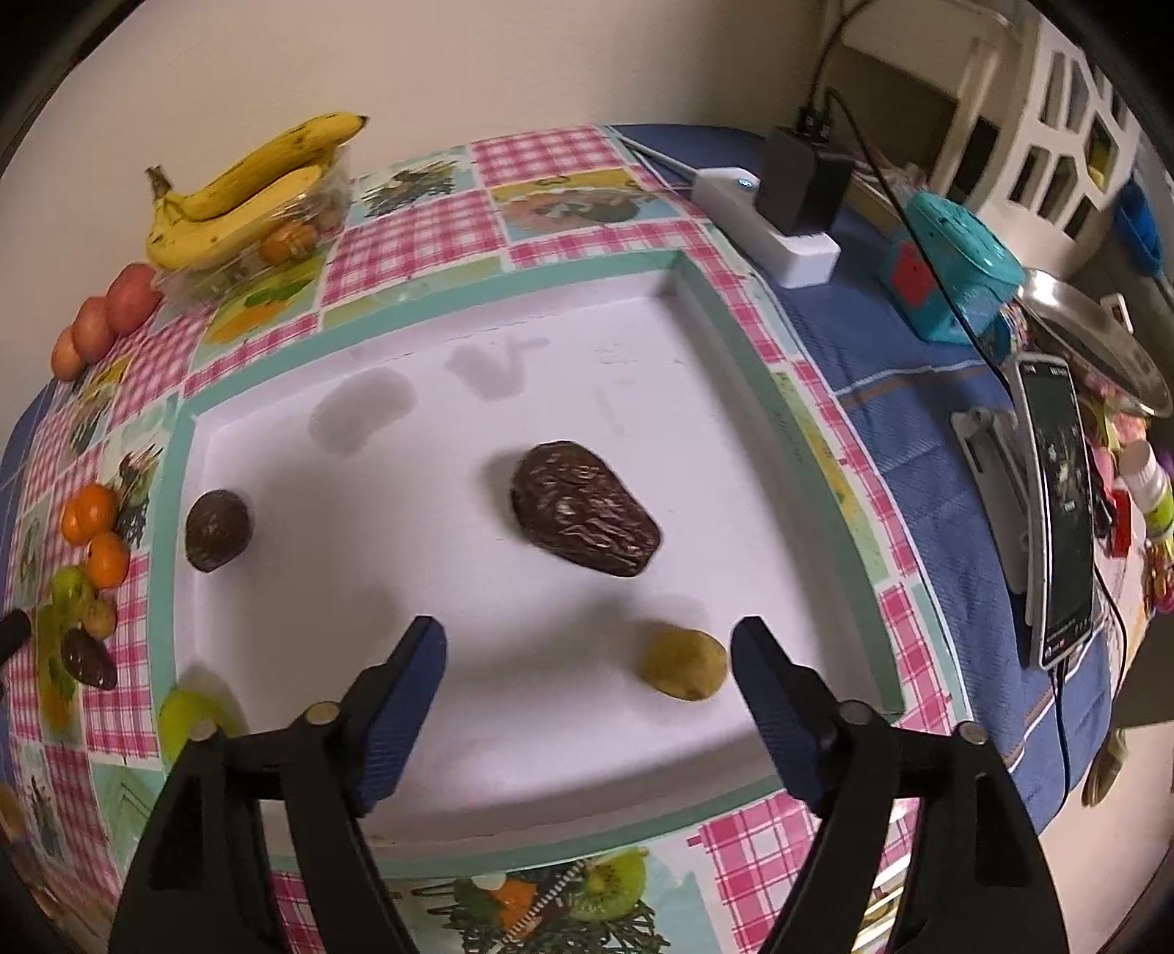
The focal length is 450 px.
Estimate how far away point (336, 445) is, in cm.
18.9
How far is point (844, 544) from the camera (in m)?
0.14
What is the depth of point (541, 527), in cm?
14.4
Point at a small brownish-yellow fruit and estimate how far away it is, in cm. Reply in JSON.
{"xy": [687, 664], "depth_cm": 13.3}
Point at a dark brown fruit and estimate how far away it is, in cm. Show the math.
Location: (572, 508)
Edge pixels: (517, 467), (651, 556)
Apparent span = √((651 − 517)² + (556 − 467)²) = 161 px
Actual span ≈ 5.4 cm
Distance from the camera = focal length × actual span ÷ apparent span = 450 × 5.4 ÷ 161 = 15.1 cm
